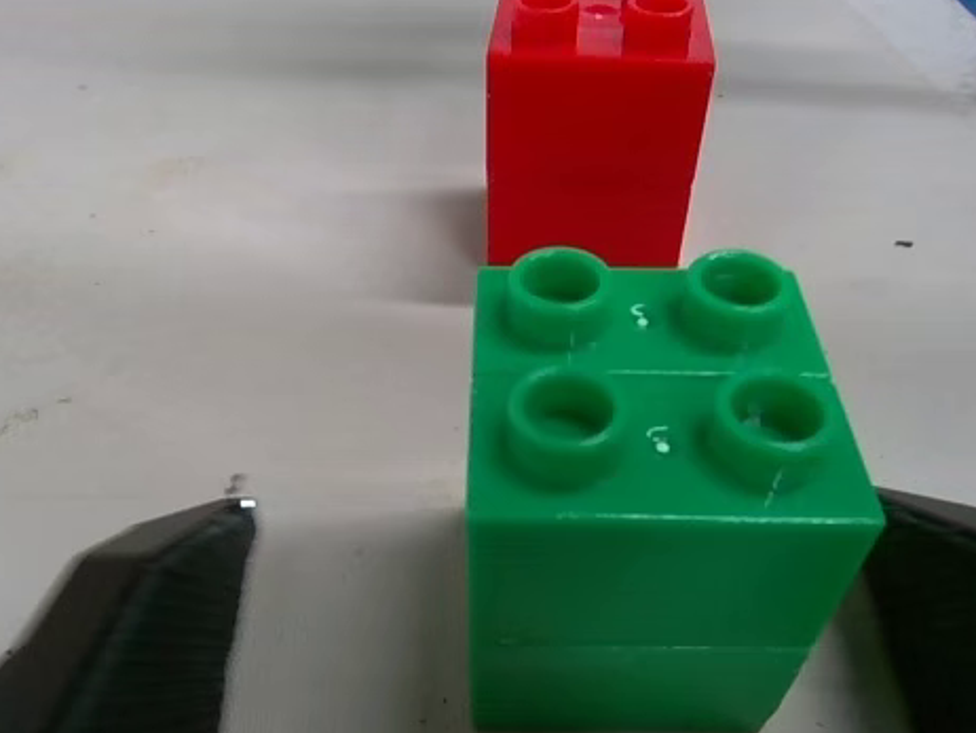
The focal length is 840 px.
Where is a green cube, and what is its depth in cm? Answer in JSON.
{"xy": [668, 510], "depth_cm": 6.6}
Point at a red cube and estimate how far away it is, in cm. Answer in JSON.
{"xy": [603, 119], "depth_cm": 11.8}
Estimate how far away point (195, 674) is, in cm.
8.0
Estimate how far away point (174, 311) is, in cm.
13.5
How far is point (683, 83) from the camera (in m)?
0.11
